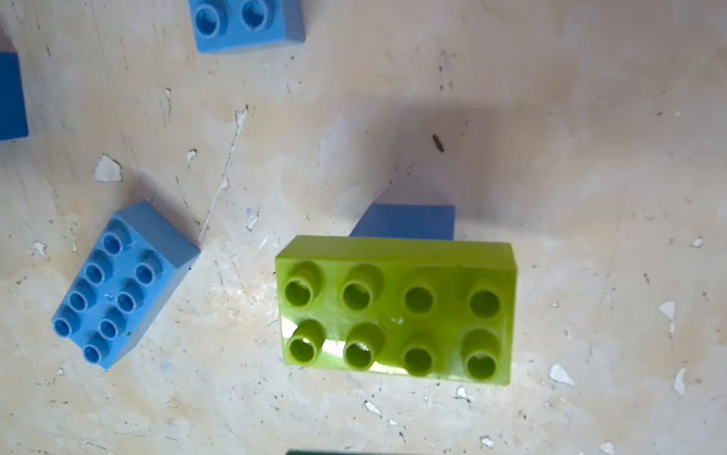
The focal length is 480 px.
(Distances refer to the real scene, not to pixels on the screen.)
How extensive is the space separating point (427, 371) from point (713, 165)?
11.4cm

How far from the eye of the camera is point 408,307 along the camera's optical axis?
12.3 cm

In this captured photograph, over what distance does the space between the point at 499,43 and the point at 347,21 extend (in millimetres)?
51

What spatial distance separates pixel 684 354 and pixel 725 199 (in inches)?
2.10

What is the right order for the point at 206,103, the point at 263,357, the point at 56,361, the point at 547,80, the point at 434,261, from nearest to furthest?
the point at 434,261, the point at 547,80, the point at 206,103, the point at 263,357, the point at 56,361

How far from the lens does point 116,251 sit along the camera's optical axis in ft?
0.599

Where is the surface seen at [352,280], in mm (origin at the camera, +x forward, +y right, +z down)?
(124, -3, 13)

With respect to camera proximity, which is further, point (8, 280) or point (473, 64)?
point (8, 280)

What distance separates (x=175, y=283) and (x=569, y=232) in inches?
6.13

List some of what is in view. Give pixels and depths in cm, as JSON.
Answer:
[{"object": "lime green oblong brick", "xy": [398, 312], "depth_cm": 12.6}, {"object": "blue brick", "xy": [404, 221], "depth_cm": 16.4}]

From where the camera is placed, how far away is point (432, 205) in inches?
6.96

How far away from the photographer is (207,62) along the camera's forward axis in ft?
0.593

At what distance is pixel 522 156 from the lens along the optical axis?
0.166m

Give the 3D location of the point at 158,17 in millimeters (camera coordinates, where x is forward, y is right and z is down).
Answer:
(180, -76, -72)

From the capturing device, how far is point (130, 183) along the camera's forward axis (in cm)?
20.0

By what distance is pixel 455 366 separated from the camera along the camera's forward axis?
0.415 feet

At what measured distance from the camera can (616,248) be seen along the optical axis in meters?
0.167

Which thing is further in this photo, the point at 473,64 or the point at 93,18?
the point at 93,18
